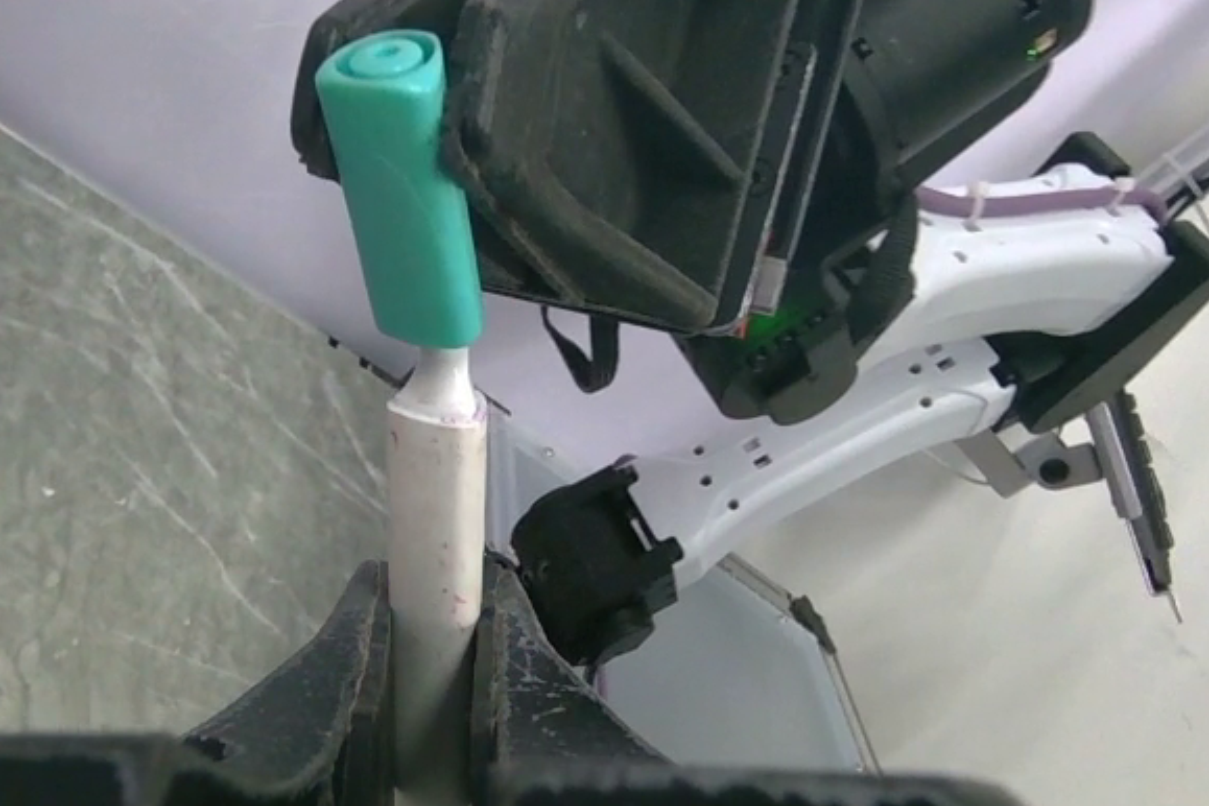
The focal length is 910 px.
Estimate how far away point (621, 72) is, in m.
0.11
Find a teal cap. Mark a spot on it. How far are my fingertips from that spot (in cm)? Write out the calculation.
Where the fingertips would meet: pixel (451, 585), depth ~ 14.9 cm
Teal cap: pixel (383, 78), depth ~ 8.0 cm
Forward = object depth - fingertip depth = 8.0 - 14.9 = -6.9 cm
Right of the fingertips ~ -0.3 cm
Down from the fingertips ~ -5.3 cm
Straight-line distance = sqrt(forward**2 + right**2 + down**2) = sqrt((-6.9)**2 + (-0.3)**2 + (-5.3)**2) = 8.7 cm
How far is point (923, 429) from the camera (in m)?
0.45
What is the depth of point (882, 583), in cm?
124.9
